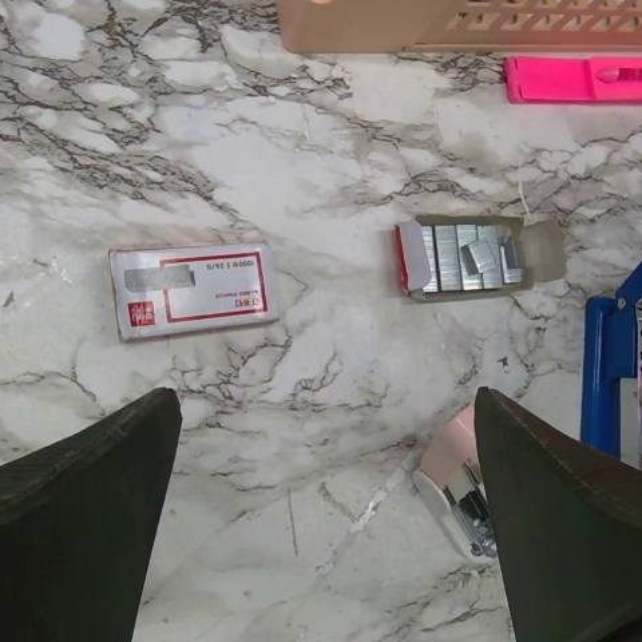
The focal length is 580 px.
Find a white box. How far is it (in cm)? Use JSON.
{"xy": [187, 288], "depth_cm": 24.7}
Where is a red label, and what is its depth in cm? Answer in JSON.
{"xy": [141, 310], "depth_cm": 24.0}
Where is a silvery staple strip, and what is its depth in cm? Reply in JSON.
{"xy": [467, 230], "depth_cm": 30.8}
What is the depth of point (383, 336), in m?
0.29
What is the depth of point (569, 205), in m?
0.34
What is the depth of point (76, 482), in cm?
9.2
